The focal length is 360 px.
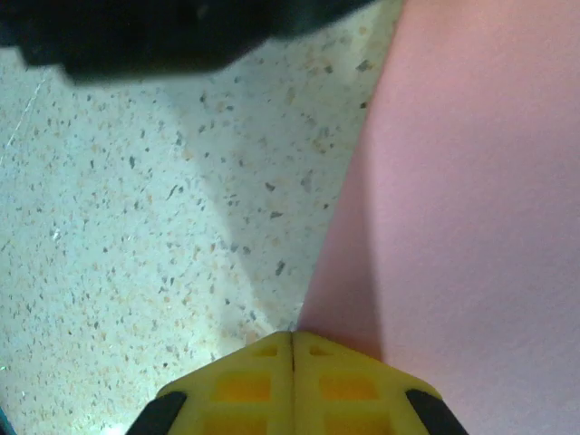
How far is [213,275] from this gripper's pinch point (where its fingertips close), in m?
0.036

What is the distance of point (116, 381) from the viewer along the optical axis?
0.146 metres

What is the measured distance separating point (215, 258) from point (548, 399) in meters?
0.086

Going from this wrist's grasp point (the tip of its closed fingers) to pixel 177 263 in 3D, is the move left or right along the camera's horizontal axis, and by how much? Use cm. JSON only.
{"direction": "left", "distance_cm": 4.0}

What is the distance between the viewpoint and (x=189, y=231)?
0.376ft

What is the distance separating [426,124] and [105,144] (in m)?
0.121

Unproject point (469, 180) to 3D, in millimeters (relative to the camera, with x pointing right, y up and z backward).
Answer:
(34, 8, -68)

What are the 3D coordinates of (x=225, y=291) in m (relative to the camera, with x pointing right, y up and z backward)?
(-0.020, -0.021, -0.108)

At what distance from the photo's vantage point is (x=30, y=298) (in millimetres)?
189

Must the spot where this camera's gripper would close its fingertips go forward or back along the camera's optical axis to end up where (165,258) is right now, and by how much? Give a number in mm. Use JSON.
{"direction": "forward", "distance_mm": 30}

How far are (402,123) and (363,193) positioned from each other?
0.017 meters

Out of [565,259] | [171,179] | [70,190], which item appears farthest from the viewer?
[70,190]

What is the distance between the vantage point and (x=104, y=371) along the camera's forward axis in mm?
151

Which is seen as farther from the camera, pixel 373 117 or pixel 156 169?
pixel 156 169

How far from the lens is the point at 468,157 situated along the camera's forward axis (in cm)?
6.8

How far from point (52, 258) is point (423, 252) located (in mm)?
175

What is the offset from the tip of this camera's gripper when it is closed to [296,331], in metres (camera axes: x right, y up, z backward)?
(0.000, 0.005, -0.002)

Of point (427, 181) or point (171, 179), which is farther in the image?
point (171, 179)

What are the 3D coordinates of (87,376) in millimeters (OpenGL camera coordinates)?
(-93, -71, -160)

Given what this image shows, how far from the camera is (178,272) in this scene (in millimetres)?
119

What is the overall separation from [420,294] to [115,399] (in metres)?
0.139

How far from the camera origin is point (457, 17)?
68mm

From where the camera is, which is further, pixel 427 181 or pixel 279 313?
pixel 279 313

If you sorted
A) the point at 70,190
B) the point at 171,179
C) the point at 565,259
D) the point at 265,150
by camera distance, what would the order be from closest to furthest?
the point at 565,259 < the point at 265,150 < the point at 171,179 < the point at 70,190

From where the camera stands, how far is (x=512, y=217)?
0.211 ft

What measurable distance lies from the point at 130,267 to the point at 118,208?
23 mm

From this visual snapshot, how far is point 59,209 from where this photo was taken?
0.535 ft
